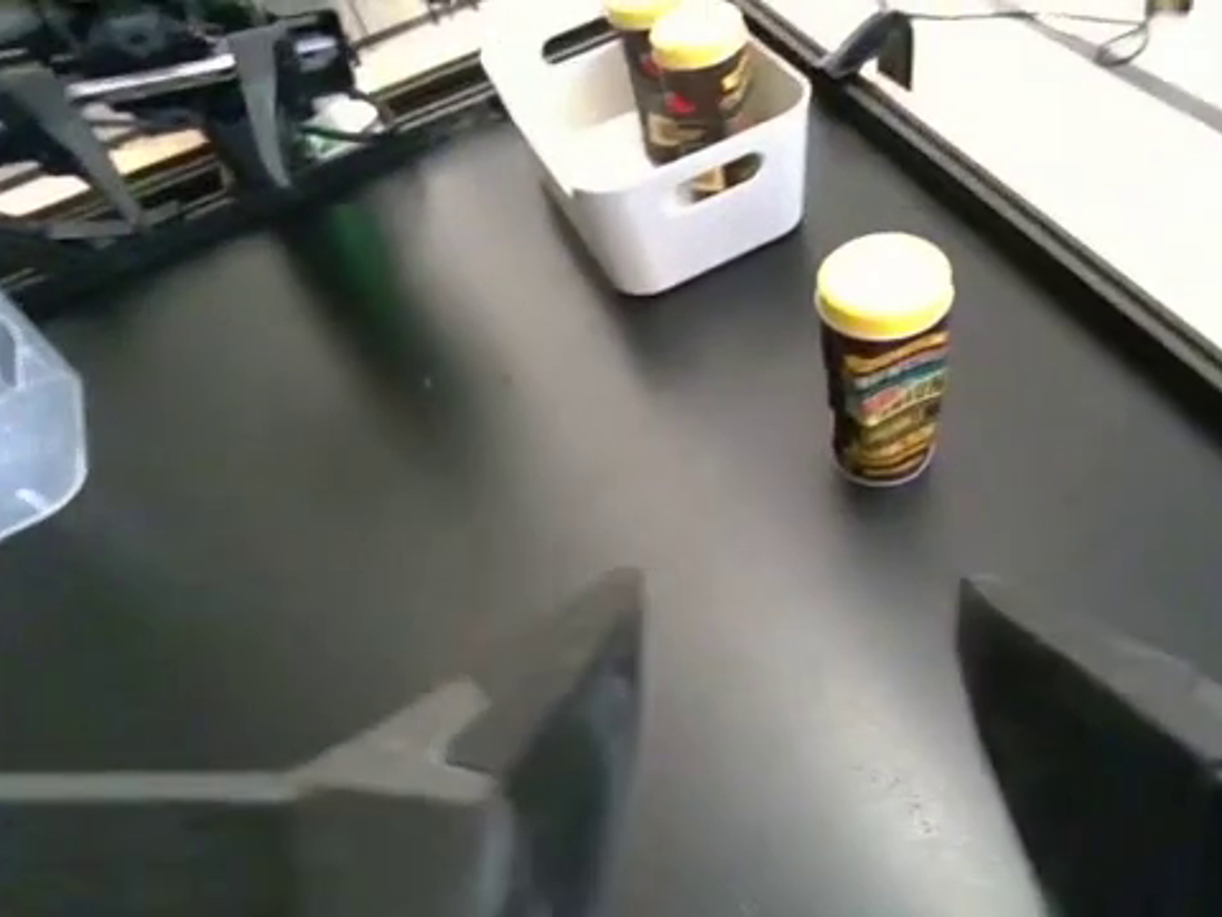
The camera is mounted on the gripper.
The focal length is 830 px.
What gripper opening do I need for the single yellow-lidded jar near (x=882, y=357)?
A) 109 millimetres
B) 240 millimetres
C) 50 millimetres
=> C) 50 millimetres
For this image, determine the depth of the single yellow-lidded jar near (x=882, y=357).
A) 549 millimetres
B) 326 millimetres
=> B) 326 millimetres
